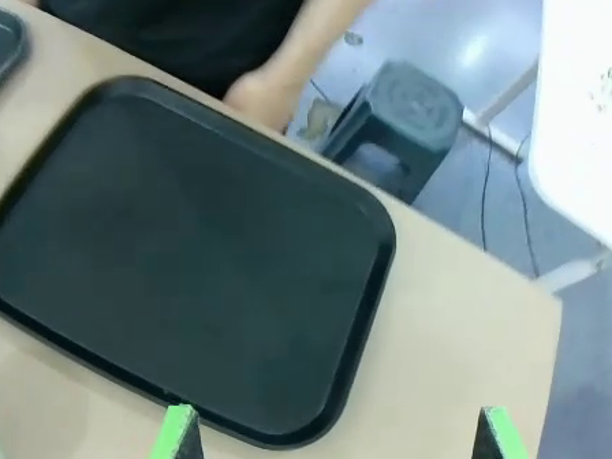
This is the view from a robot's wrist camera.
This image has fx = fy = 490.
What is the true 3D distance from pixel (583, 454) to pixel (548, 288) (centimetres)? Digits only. 96.2
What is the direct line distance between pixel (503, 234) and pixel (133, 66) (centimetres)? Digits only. 153.4
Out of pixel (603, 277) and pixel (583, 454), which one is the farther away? pixel (603, 277)
